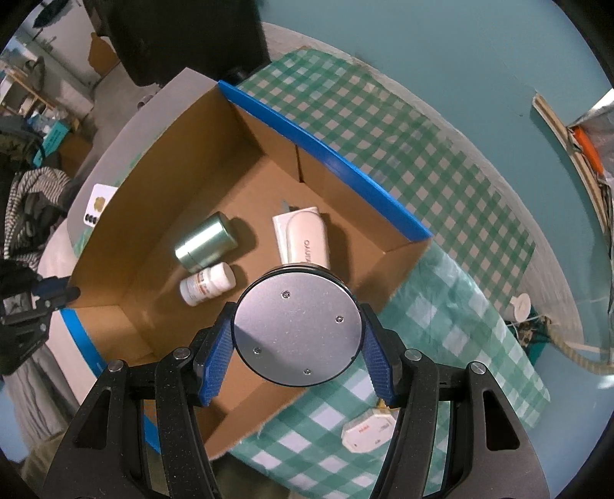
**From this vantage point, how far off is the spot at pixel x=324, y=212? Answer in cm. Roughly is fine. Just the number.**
26

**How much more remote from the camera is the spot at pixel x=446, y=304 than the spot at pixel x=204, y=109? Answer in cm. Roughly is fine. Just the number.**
5

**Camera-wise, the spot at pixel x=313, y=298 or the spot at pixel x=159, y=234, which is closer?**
spot at pixel x=313, y=298

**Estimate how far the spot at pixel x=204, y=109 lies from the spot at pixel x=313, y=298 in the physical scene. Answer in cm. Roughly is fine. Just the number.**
20

